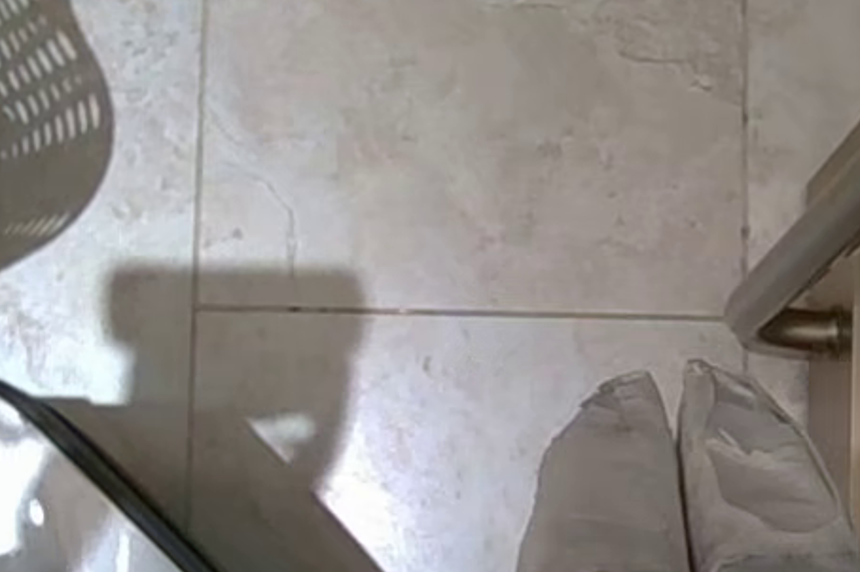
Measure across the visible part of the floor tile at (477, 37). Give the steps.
True span ≈ 32.0 cm
Edges: (211, 31), (739, 44)
Span in the image = sqrt((739 - 211)^2 + (44 - 31)^2) = 528 px
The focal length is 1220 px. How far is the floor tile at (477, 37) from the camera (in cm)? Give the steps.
Distance = focal length * true span / span in the image = 1220 * 32.0 / 528 = 73.9 cm
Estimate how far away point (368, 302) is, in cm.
72.6
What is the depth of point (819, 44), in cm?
74.5
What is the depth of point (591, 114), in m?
0.74
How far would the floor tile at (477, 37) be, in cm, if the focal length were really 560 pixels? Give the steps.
Distance = focal length * true span / span in the image = 560 * 32.0 / 528 = 33.9 cm
